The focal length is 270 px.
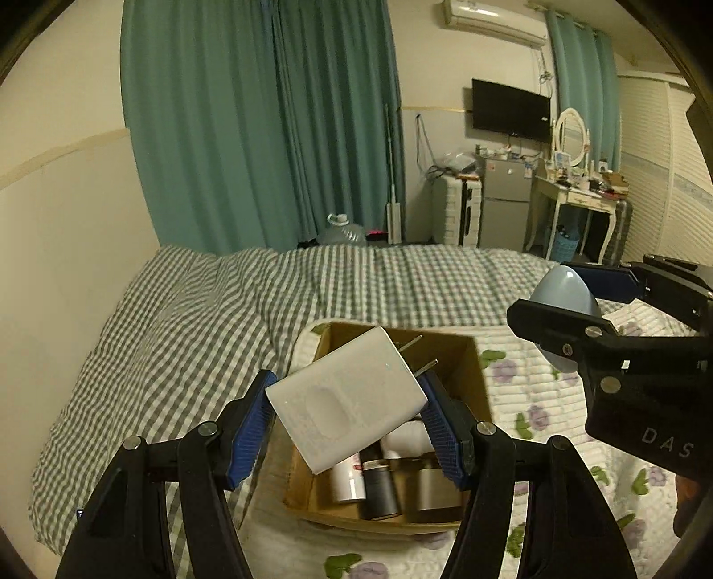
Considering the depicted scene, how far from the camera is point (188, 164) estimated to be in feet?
2.95

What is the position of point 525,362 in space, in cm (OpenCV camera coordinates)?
(28.6, 9.0, 36.1)

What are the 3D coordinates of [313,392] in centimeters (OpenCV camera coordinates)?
(-1.1, 3.0, 9.2)

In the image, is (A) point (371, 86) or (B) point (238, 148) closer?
(B) point (238, 148)

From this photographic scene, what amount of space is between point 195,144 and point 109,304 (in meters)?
0.78

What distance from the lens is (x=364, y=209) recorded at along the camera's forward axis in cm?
219.2

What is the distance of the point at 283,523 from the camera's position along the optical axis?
21.3 cm

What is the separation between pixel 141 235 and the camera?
0.64 meters

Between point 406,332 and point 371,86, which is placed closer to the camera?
point 406,332

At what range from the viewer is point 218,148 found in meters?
1.04

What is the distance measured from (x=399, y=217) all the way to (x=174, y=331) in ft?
6.89

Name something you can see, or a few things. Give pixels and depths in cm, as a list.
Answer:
- white plug-in charger [346,399]: 9.2 cm
- white bottle [348,481]: 24.7 cm
- grey checked cover [178,334]: 39.0 cm
- white floral quilt [535,401]: 32.6 cm
- dark cylinder [381,490]: 25.2 cm
- open cardboard box [475,370]: 27.9 cm

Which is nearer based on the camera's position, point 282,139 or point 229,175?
point 229,175

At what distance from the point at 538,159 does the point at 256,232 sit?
221.1cm

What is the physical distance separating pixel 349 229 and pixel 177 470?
166.4 cm

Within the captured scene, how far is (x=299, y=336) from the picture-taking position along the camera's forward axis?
42.1cm

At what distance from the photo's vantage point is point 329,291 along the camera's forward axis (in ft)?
1.70

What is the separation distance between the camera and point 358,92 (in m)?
1.64
